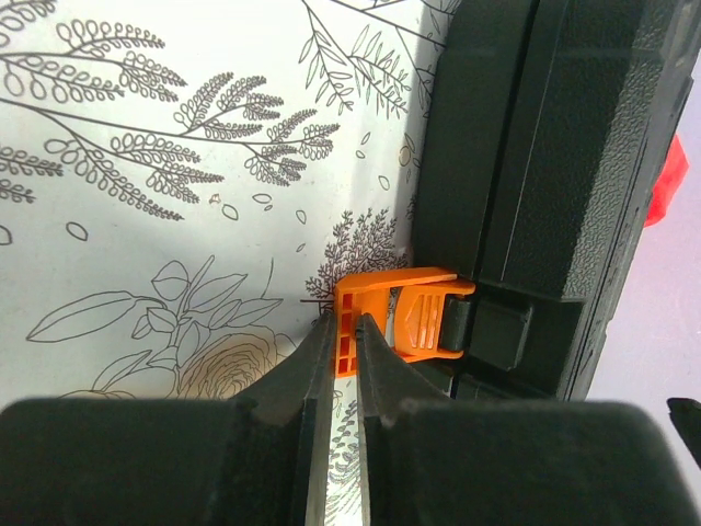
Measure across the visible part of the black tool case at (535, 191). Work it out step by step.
Physical size ~ 8.2 cm
Endpoints: (422, 172), (646, 210)
Size in pixels = sqrt((646 - 422)**2 + (210 - 172)**2) = 227 px
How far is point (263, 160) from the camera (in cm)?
10.9
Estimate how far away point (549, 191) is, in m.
0.130
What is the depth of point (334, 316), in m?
0.140
